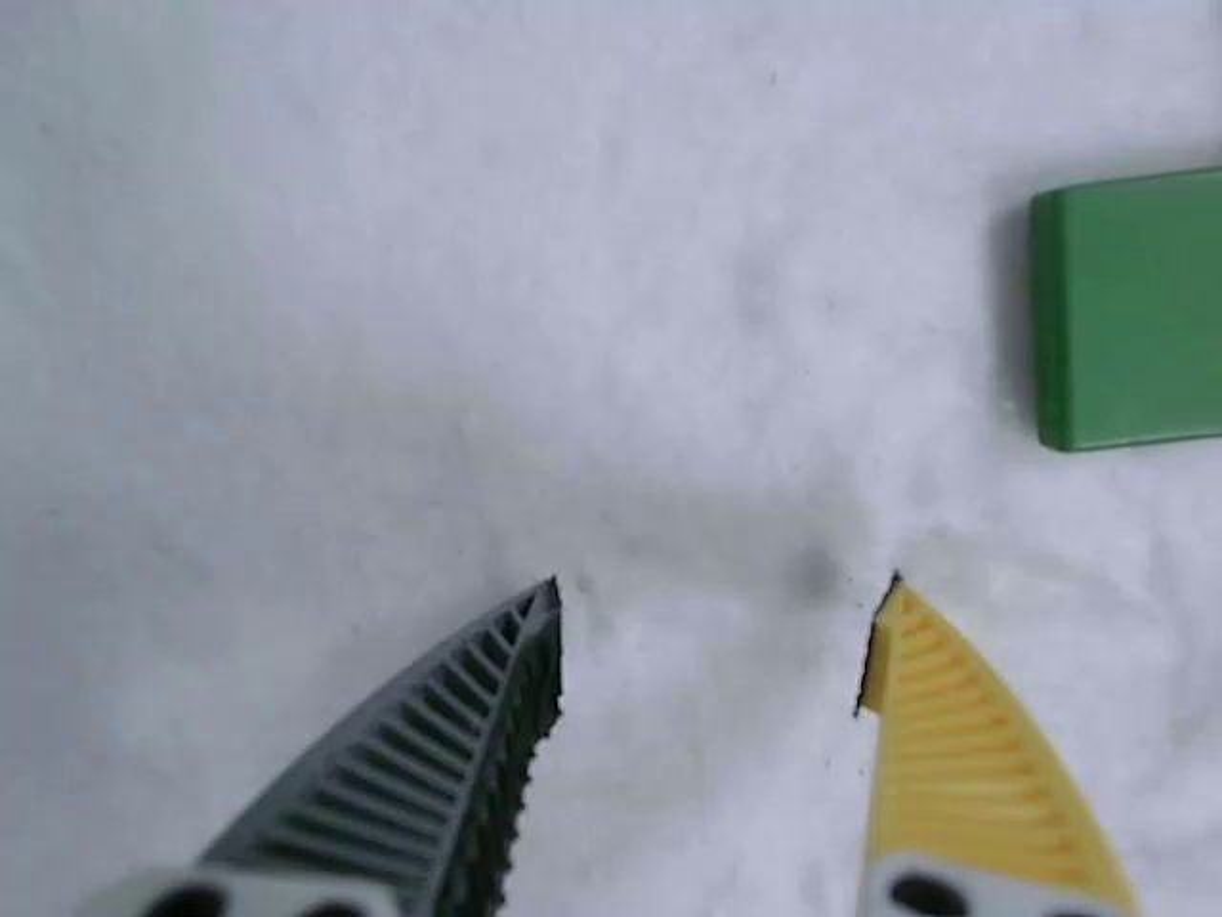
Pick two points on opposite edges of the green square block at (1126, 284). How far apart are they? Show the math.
Real span ≈ 3.5 cm
Edges: (1126, 180), (1126, 444)
Span in the image = 444 − 180 = 264 px
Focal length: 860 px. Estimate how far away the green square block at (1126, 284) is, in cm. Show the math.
Distance = focal length × real span / span in the image = 860 × 3.5 / 264 = 11.4 cm
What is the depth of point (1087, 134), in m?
0.12
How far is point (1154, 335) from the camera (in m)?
0.12
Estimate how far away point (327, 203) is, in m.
0.13
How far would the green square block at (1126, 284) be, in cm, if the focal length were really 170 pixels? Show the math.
Distance = focal length × real span / span in the image = 170 × 3.5 / 264 = 2.3 cm
